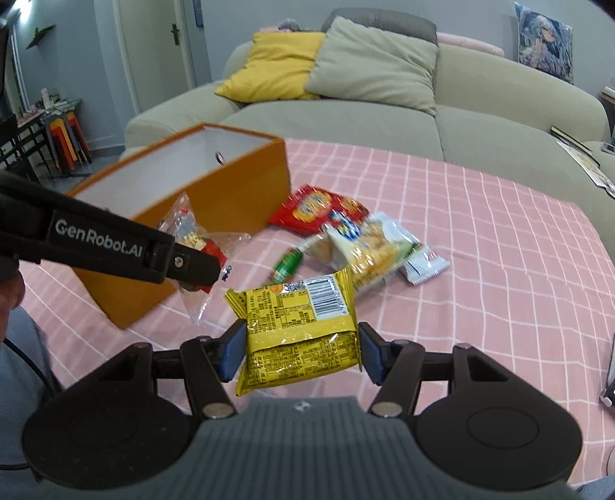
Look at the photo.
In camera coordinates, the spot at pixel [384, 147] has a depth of 23.3 inches.
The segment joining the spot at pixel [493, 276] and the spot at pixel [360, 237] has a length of 7.1 inches.
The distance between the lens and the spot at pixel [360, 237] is 11.7 inches.
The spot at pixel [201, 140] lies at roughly 18.3 inches from the camera.
